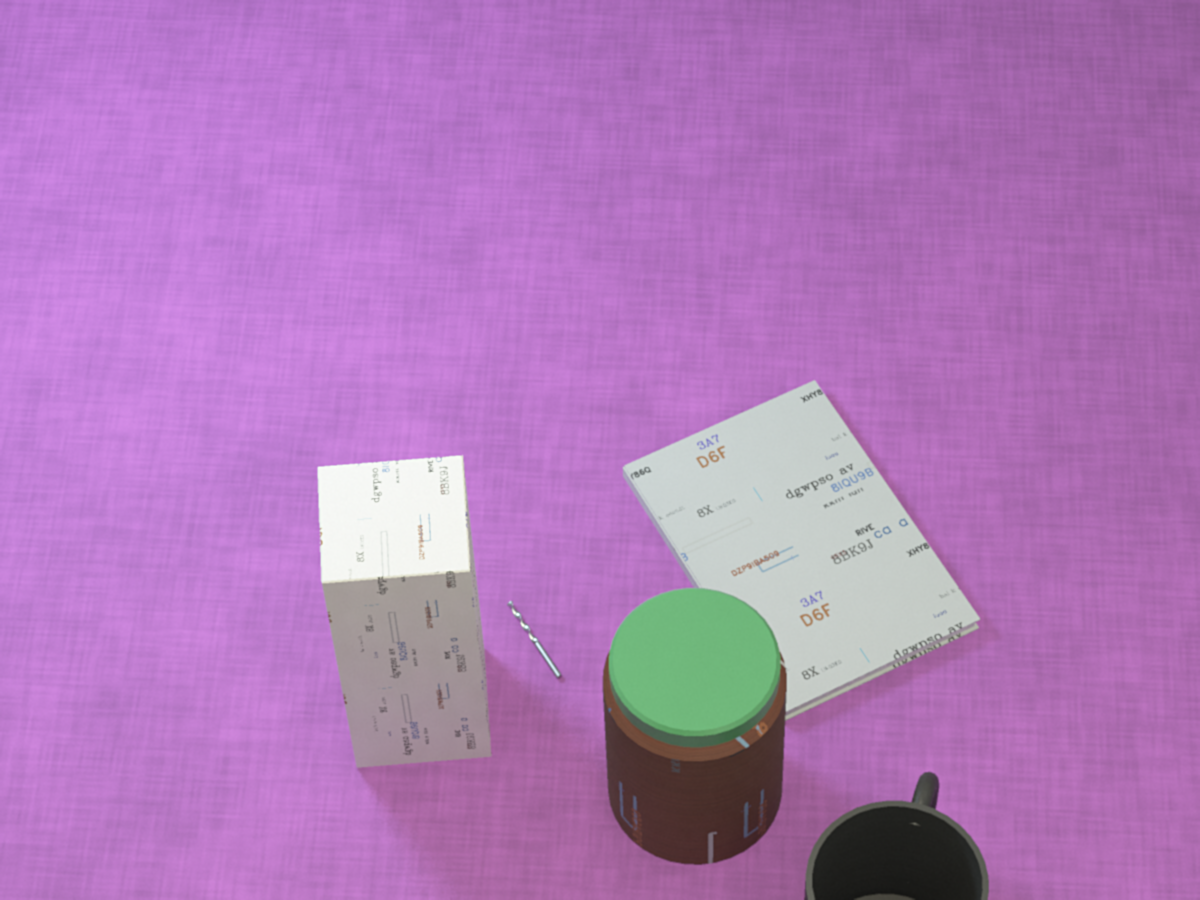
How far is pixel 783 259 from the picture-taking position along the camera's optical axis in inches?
71.81

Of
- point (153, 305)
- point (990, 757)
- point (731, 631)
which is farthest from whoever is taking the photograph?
point (153, 305)

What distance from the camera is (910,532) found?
1.706 meters

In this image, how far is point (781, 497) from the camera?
1721 mm

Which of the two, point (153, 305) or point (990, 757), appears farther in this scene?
point (153, 305)

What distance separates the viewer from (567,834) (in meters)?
1.621

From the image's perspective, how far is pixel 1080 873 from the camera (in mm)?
1601

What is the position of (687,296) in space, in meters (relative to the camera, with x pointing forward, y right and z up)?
(1.811, 0.050, 0.088)

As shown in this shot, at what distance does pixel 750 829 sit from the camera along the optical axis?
1590mm

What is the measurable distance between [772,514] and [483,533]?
15.7 cm

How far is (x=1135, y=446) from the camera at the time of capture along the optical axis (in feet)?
5.725

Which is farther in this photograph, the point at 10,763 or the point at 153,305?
the point at 153,305

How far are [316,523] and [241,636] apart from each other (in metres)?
0.080

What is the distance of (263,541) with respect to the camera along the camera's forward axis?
1.725 metres

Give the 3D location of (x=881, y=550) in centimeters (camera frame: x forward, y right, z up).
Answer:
(170.0, 15.1, -5.4)

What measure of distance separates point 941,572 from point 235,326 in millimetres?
429

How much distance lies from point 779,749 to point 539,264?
389 mm
